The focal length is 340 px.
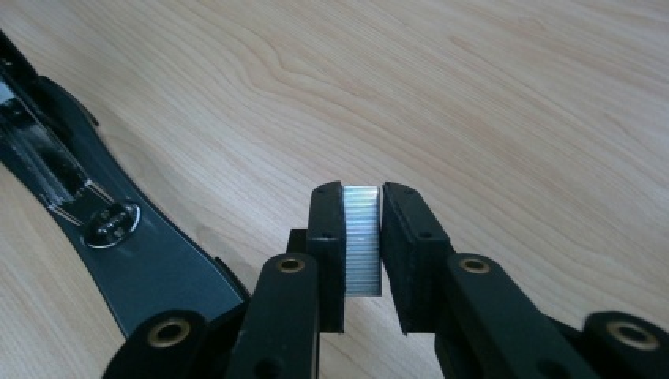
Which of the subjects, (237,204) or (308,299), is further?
(237,204)

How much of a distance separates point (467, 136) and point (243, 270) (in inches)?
6.06

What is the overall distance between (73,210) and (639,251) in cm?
27.4

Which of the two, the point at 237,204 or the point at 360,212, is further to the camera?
the point at 237,204

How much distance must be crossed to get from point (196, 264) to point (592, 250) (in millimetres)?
200

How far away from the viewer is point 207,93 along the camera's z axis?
0.764ft

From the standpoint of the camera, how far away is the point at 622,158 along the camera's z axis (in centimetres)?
20.5

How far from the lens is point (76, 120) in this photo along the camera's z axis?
0.203 metres

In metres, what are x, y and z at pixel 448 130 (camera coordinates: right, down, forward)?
(0.072, -0.037, 0.216)

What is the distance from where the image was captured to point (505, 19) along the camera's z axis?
0.882 feet

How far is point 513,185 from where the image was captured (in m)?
0.196

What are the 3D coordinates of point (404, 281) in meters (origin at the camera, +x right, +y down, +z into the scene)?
(0.016, 0.021, 0.079)

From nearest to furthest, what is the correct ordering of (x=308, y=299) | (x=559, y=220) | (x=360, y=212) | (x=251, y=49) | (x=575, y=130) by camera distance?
(x=308, y=299), (x=360, y=212), (x=559, y=220), (x=575, y=130), (x=251, y=49)

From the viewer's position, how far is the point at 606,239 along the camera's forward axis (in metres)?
0.180

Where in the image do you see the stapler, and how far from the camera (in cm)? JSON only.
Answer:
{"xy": [119, 229], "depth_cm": 16.8}

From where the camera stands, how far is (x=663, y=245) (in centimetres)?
17.8

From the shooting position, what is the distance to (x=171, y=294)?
0.156 meters

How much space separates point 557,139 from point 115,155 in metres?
0.273
